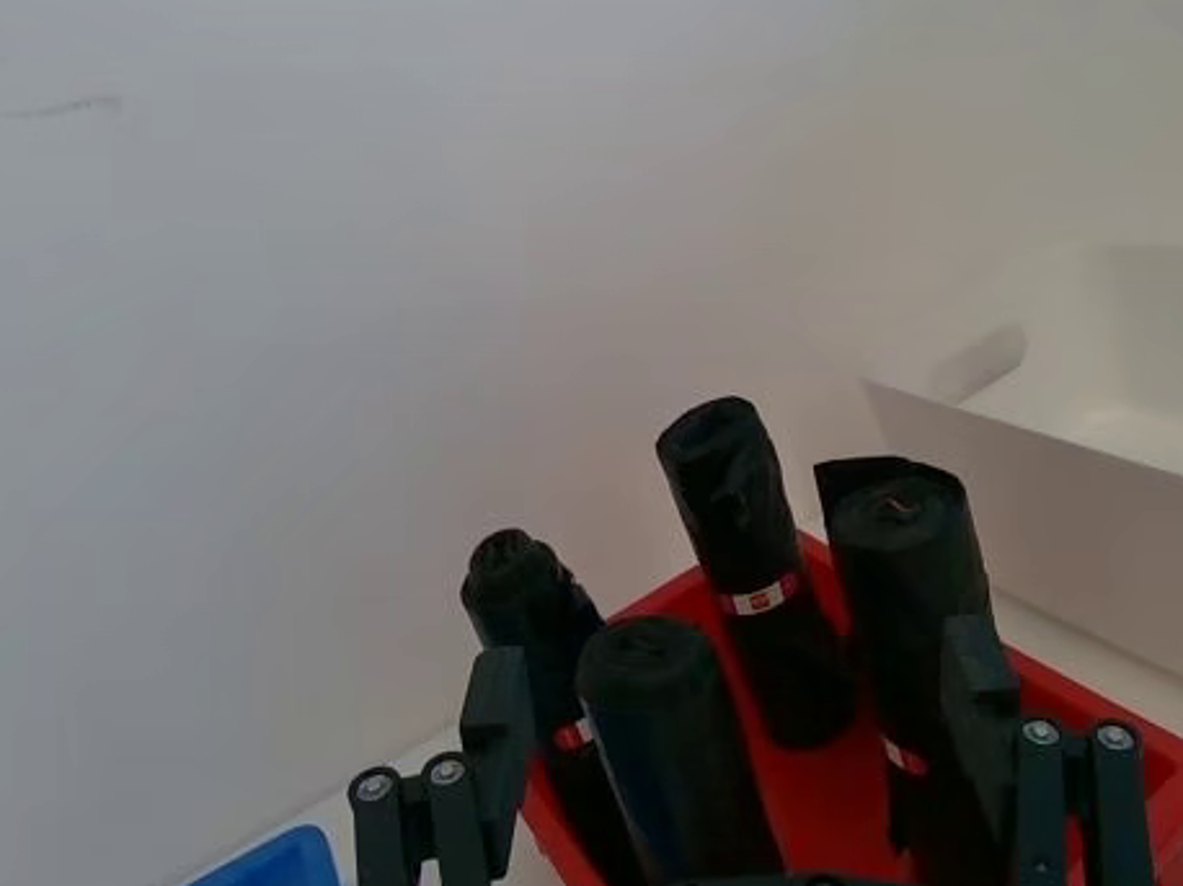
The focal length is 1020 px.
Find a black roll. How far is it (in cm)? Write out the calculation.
Position in the image: (716, 450)
Endpoints: (716, 591), (801, 559)
Size in the image = √((801 − 716)² + (591 − 559)²) = 91 px
Actual size ≈ 3.8 cm
Depth = focal length × actual size ÷ size in the image = 1020 × 3.8 ÷ 91 = 42.6 cm
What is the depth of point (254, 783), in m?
0.50
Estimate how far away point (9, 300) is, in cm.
41.4
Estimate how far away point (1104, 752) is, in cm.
15.5
